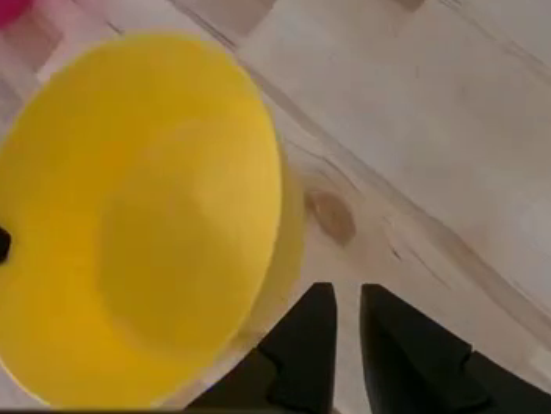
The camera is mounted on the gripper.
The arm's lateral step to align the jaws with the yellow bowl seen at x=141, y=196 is 7.4 centimeters left.
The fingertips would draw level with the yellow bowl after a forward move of 9.2 centimeters.
